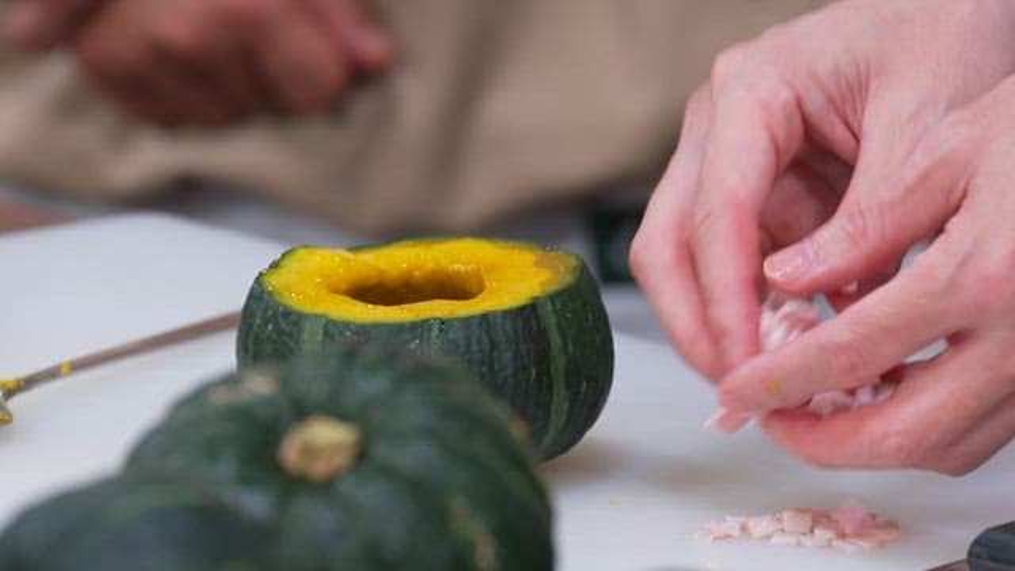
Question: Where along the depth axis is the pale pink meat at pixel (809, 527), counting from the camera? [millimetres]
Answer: 855mm

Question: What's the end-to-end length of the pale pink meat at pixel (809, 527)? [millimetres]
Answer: 58mm

